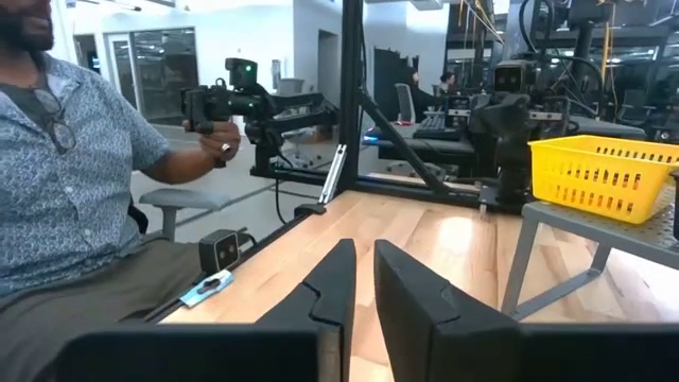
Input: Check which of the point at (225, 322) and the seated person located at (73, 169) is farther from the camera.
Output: The seated person located at (73, 169)
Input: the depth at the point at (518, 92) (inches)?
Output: Around 21.0 inches
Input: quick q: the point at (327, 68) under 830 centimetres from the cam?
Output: Yes
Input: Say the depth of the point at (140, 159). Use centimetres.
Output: Around 71.5 centimetres
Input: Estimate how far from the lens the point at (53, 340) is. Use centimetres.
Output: Around 43.2 centimetres
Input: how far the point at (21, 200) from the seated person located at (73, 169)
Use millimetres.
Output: Around 80 millimetres
